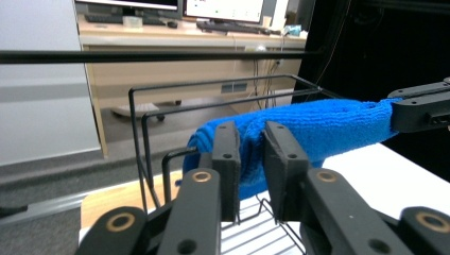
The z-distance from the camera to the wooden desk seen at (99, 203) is 429 millimetres.
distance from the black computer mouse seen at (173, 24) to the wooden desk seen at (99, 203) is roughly 1233 millimetres
